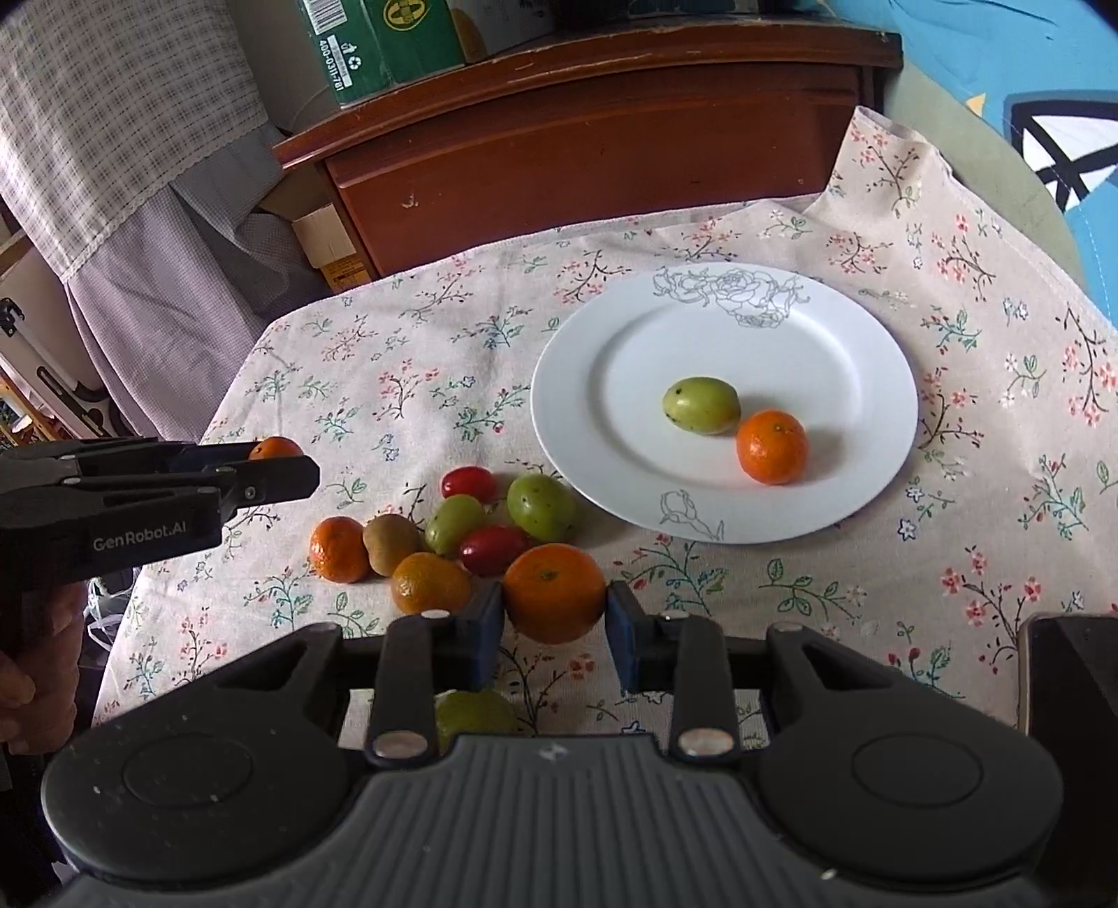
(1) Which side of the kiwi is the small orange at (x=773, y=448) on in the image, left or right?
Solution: right
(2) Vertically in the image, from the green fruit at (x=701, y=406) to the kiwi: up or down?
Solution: down
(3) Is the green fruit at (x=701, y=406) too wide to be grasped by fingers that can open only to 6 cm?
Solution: no
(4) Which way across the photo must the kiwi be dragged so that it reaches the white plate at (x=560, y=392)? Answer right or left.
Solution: right
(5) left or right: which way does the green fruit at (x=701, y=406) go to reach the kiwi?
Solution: left
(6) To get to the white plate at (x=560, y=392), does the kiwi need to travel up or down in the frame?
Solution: up
